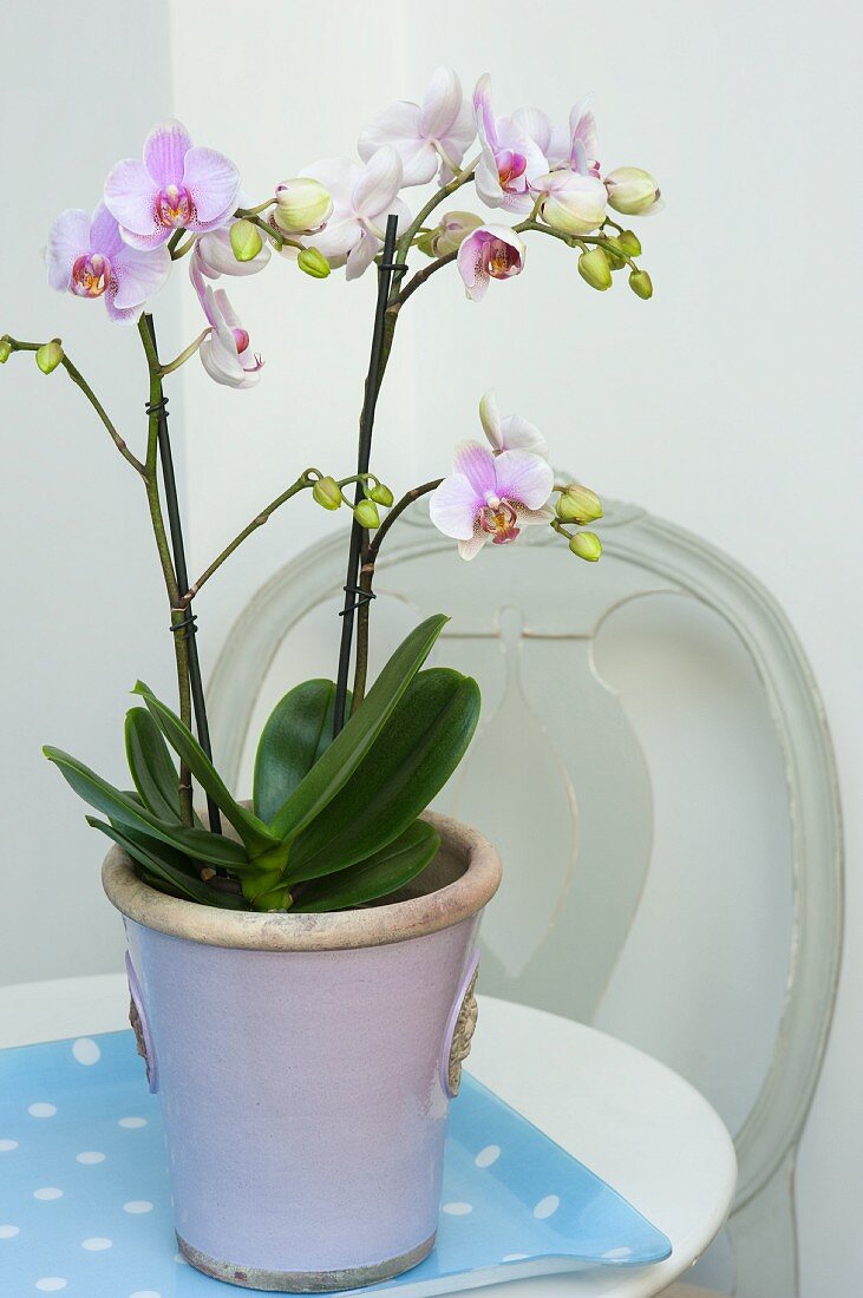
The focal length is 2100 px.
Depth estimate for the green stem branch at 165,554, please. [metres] 0.976 metres.
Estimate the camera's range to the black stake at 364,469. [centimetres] Approximately 96.9 centimetres.
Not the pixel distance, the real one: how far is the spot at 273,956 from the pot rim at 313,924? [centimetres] About 2.5 centimetres apart.
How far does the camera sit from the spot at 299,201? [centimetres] Depth: 90.9 centimetres.
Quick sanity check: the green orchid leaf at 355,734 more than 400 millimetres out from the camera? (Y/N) Y.
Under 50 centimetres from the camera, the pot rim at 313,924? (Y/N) N.
